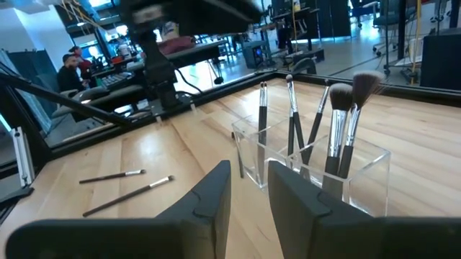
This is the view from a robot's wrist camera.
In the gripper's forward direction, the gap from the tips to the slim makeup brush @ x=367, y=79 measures one hundred twelve millimetres.
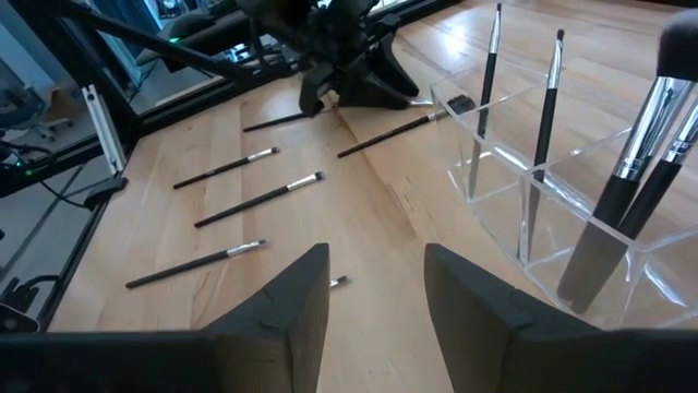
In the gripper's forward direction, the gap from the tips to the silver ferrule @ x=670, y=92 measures sixty-five millimetres.
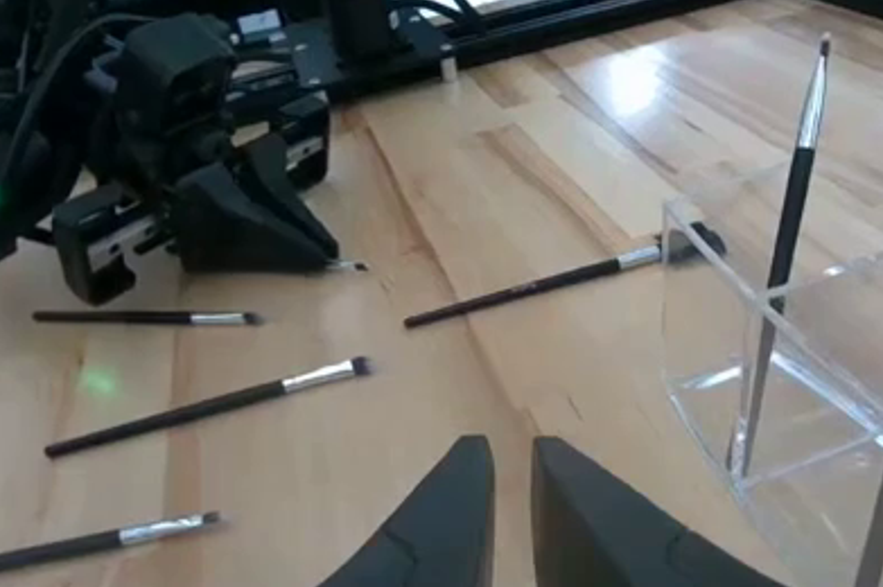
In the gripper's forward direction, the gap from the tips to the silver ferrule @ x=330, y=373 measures one hundred ninety-eight millimetres.
